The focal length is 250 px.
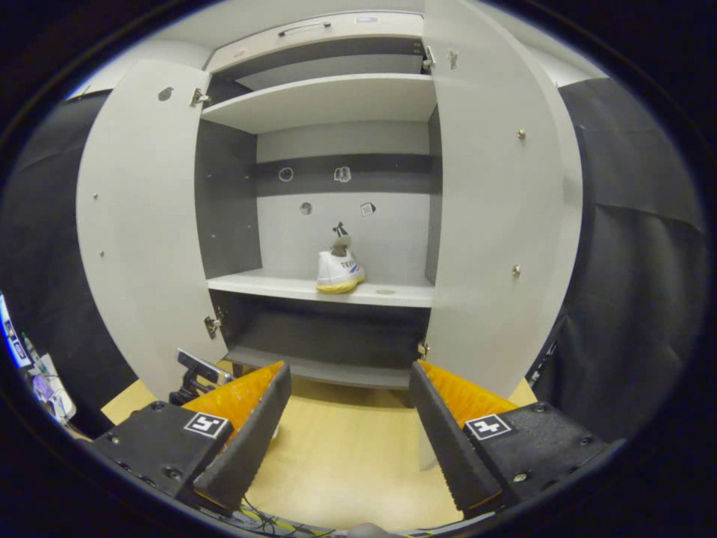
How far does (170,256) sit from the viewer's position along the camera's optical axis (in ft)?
1.115

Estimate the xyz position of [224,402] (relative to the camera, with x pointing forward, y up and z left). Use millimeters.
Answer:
(85, -73, 64)

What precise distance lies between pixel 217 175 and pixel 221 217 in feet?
0.378

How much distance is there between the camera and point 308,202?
0.626 m

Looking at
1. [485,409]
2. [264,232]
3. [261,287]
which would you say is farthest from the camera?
[264,232]

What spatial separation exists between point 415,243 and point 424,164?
23.8 centimetres

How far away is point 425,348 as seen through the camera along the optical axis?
0.380 meters

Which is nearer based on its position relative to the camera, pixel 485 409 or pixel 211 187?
pixel 485 409

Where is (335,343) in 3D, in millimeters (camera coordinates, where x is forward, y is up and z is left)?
(566, -209, 56)

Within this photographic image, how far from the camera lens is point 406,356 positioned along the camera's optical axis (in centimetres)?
51.1

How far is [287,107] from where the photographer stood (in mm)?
401

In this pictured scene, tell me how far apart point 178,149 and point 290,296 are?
40.6cm

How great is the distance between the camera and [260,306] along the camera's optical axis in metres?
0.678

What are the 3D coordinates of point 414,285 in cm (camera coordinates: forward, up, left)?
(50.7, -3.9, -12.2)

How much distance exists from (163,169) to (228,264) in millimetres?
320

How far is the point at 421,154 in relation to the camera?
1.766 feet

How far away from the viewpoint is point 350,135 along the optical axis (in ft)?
1.805

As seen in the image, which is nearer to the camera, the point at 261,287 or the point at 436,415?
the point at 436,415

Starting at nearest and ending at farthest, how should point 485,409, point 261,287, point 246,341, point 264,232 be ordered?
1. point 485,409
2. point 261,287
3. point 246,341
4. point 264,232

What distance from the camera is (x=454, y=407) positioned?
0.288ft

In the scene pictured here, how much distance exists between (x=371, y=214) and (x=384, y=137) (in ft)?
0.790

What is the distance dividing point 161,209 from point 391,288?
18.65 inches

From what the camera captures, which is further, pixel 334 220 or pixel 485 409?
pixel 334 220
